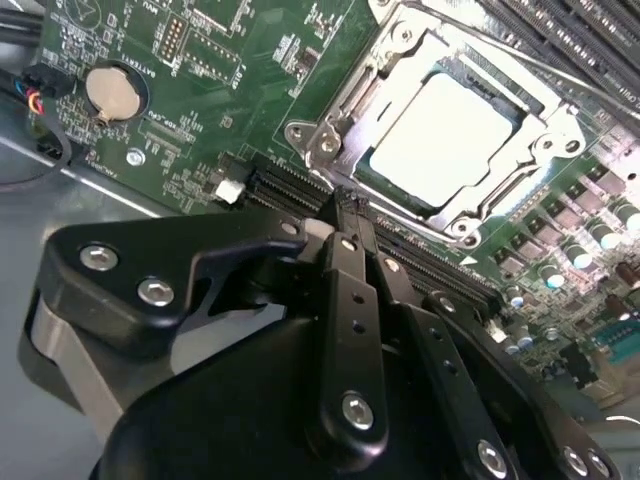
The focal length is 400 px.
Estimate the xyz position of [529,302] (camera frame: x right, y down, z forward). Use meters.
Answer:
(0.108, 0.033, 0.202)

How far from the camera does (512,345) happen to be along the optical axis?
0.701ft

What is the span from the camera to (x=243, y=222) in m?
0.103

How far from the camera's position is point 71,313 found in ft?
0.220

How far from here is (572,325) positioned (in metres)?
0.213

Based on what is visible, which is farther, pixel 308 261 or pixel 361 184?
pixel 361 184

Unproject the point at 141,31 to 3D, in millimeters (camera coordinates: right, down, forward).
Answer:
(-63, -73, 139)

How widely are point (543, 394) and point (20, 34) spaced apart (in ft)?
0.694

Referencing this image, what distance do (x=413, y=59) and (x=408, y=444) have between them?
118mm

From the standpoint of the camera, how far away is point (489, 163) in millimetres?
154

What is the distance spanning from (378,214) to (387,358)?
0.315ft

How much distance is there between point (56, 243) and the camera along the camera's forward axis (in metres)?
0.068

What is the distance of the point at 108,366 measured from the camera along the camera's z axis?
0.214 feet

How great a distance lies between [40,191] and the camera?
154 mm

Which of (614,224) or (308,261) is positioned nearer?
(308,261)

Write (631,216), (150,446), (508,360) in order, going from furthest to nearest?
(631,216) → (508,360) → (150,446)

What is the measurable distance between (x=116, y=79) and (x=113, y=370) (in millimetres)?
119

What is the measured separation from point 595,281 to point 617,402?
6.6 cm

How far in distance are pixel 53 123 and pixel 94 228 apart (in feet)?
0.311

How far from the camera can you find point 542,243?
7.12 inches

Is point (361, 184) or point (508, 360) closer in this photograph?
point (508, 360)

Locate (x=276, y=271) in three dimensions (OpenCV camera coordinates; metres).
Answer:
(-0.011, 0.009, 0.107)

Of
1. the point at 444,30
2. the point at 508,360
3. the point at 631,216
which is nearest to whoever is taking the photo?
the point at 508,360
